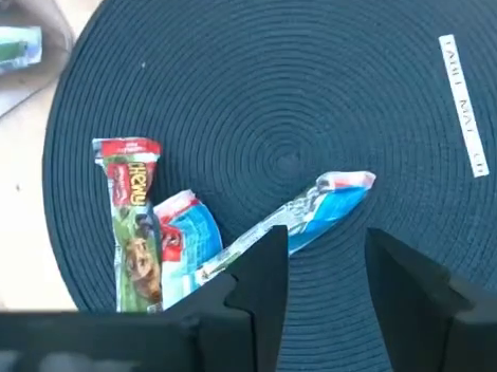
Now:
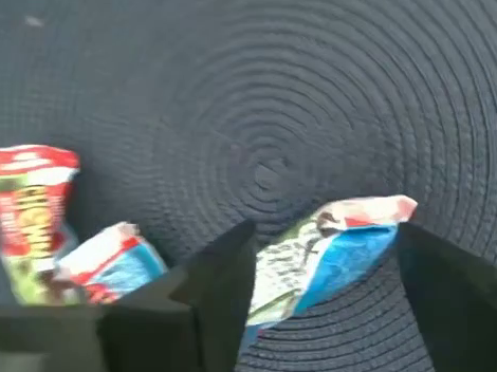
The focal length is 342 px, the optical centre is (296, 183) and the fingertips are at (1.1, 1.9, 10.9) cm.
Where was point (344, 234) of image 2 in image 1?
[333, 193]
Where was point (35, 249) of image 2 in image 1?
[137, 200]
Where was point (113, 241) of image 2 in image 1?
[183, 200]
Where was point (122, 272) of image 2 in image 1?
[187, 220]
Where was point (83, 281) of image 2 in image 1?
[162, 223]
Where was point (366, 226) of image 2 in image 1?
[346, 187]
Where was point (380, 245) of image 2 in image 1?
[355, 198]
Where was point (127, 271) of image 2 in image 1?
[191, 219]
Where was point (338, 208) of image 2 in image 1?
[330, 176]
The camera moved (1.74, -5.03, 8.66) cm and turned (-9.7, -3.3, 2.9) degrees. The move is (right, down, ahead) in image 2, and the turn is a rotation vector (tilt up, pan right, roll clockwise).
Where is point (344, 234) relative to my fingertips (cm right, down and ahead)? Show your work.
In image 1: (333, 193)
Lens distortion: small
With the camera's turn undone = (333, 193) rotated by (9.7, 3.3, -2.9) degrees = (353, 132)
Disparity in y = 132 − 234 = -102 px
Pixels from centre = 132 − 183 = -51 px
Depth = (focal length × move down − pixels from centre × move ahead) ÷ disparity = (342 × (-5.03) − (-51) × 8.66) ÷ (-102) = (-1720.26 − (-441.66)) ÷ (-102) = -1278.6 ÷ (-102) = 12.5 cm
Right of the camera = (x − centre x) × depth ÷ focal length = (344 − 296) × 12.5 ÷ 342 = 1.8 cm
Down from the camera = (y − centre y) × depth ÷ focal length = (234 − 183) × 12.5 ÷ 342 = 1.9 cm
From the fingertips = (right, down, depth) − fingertips = (1.8, 1.9, 12.5) − (1.1, 1.9, 10.9) = (0.7, 0.0, 1.6) cm
Between the fingers? maybe
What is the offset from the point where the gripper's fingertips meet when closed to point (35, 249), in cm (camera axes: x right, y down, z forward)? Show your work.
In image 1: (137, 200)
Lens distortion: small
With the camera's turn undone = (137, 200) rotated by (9.7, 3.3, -2.9) degrees = (159, 150)
Disparity in x = 159 − 35 = 124 px
Pixels from centre = 159 − 296 = -137 px
Depth = (focal length × move right − pixels from centre × move ahead) ÷ disparity = (342 × 1.74 − (-137) × 8.66) ÷ 124 = (595.08 − (-1186.42)) ÷ 124 = 1781.5 ÷ 124 = 14.4 cm
Right of the camera ≈ -11.2 cm
Down from the camera ≈ 2.9 cm
From the fingertips = (right, down, depth) − fingertips = (-11.2, 2.9, 14.4) − (1.1, 1.9, 10.9) = (-12.3, 1.0, 3.5) cm
Between the fingers? no
